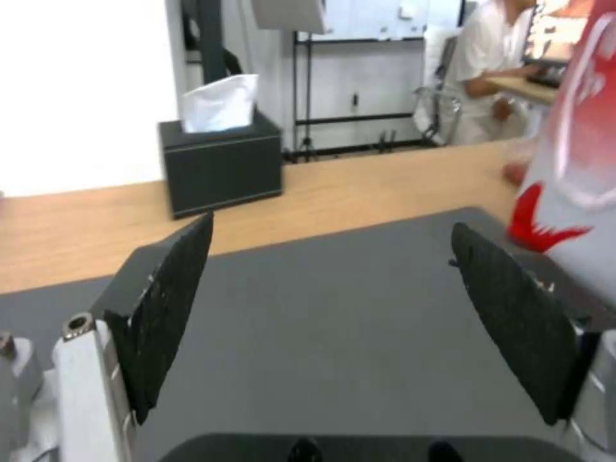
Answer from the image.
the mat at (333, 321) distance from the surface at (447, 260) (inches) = 7
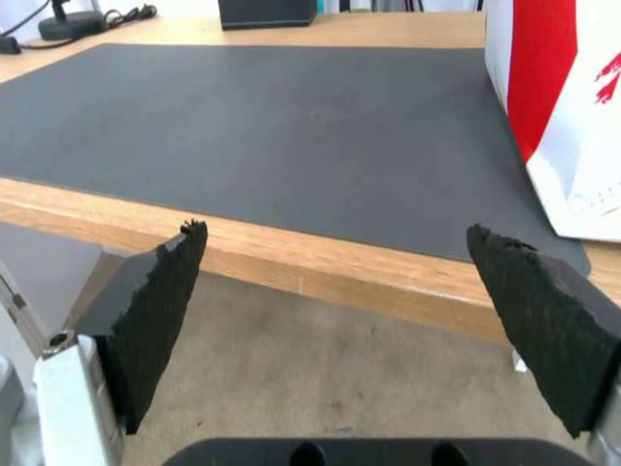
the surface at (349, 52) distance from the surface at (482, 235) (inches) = 16
